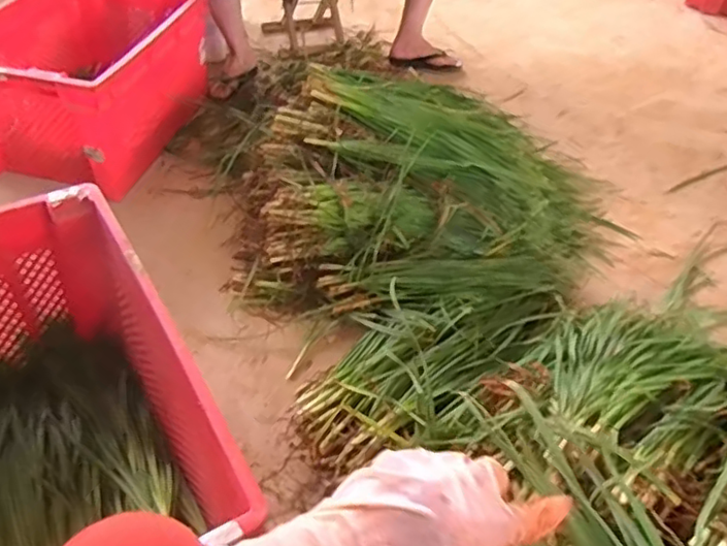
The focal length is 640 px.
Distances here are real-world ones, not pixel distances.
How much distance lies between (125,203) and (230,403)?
594 millimetres

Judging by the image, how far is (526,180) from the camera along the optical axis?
4.358 feet

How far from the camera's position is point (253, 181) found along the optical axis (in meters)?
1.38

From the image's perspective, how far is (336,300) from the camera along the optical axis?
3.877 feet

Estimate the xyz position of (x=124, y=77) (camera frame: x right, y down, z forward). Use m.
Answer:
(-0.497, -0.405, 1.269)

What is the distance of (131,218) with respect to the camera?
4.506 feet

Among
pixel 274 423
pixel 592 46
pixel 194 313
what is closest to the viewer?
pixel 274 423

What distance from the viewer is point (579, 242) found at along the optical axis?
4.504 ft

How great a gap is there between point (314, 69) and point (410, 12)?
605 millimetres

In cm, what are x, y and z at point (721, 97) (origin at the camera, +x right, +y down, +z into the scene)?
(99.8, -49.7, 187.2)

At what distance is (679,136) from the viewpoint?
172.1 centimetres

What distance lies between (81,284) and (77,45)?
895mm

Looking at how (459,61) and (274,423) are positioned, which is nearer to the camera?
(274,423)

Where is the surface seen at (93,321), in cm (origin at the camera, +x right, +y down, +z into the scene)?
(-47.8, 8.4, 109.7)

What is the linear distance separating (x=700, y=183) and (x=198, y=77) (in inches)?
48.58

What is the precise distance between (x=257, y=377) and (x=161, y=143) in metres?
0.74

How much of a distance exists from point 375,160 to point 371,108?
0.12 metres

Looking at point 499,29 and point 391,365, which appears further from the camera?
point 499,29

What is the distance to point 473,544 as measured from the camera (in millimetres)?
369

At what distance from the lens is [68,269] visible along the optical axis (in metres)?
1.02

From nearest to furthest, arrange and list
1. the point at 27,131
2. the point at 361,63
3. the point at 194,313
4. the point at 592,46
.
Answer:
the point at 194,313 → the point at 27,131 → the point at 361,63 → the point at 592,46

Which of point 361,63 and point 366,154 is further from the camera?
point 361,63

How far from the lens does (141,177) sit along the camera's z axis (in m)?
1.47
